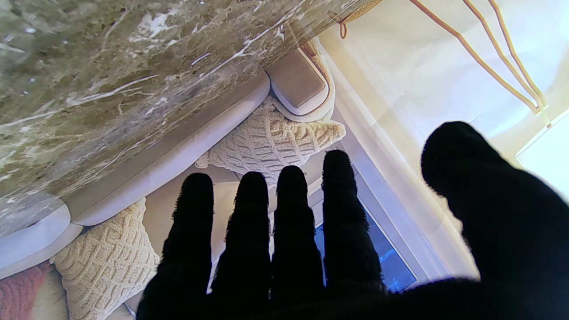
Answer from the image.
Question: Which one is farther, camera-wise: the spot at pixel column 108, row 133 or the spot at pixel column 450, row 91? Tell me briefly.
Answer: Farther: the spot at pixel column 450, row 91

Question: What distance separates the spot at pixel column 354, row 67 from the camera? Tell me briefly.
Answer: It's about 19.6 inches away.

Question: What distance is the spot at pixel column 343, row 72 from the camera at? Tell me briefly.
Answer: The camera is 19.6 inches from the spot at pixel column 343, row 72.

Question: Give me the depth of the spot at pixel column 151, row 247. Tell me briefly.
Answer: 19.2 inches from the camera.

